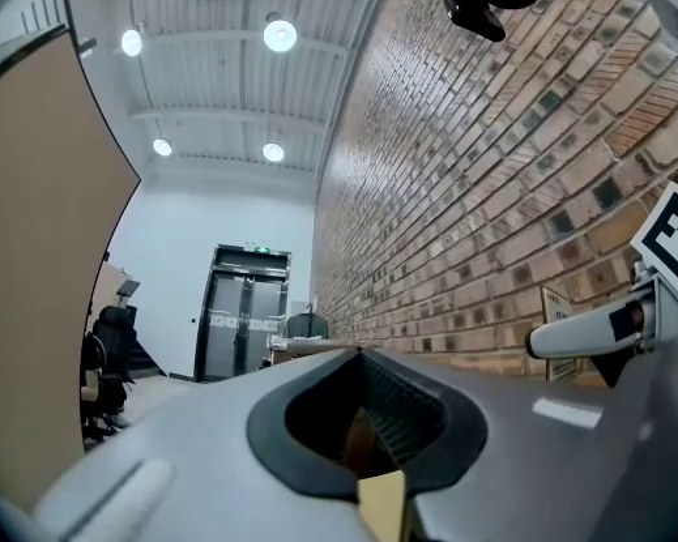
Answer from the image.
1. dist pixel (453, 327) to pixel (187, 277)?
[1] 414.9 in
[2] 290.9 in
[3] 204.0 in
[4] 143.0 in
3
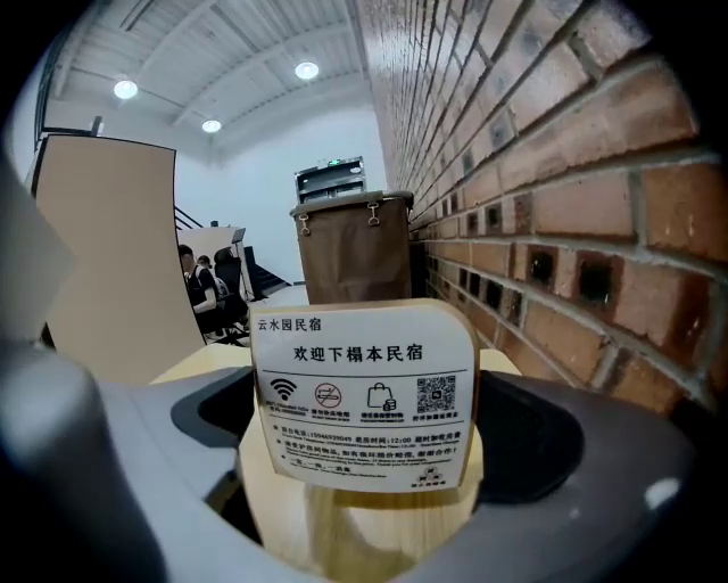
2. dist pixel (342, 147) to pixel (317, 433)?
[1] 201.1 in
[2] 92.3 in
1
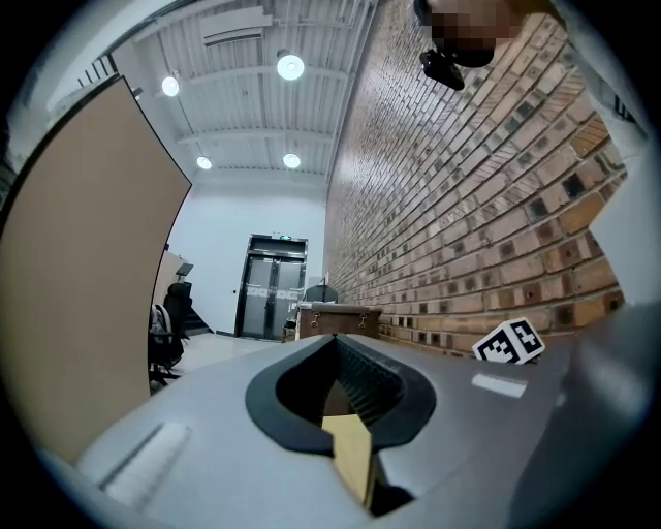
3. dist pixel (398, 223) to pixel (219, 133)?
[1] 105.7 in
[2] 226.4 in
2
